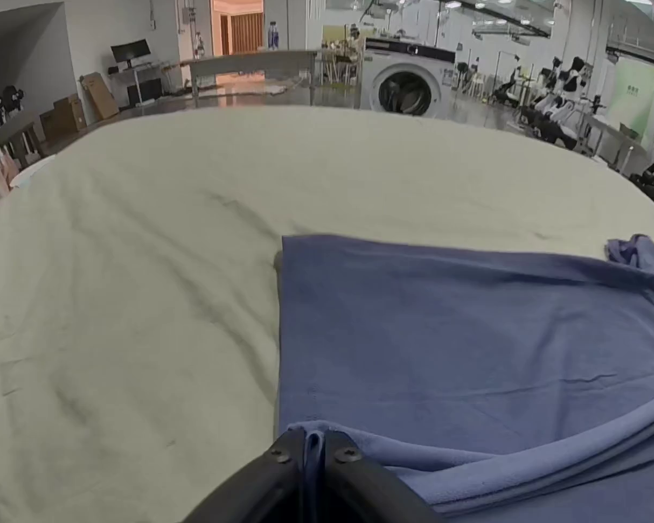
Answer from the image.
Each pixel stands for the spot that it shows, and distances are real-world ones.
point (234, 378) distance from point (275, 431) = 4cm.
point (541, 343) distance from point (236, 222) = 30cm.
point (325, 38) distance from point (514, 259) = 763cm.
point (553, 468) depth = 11cm.
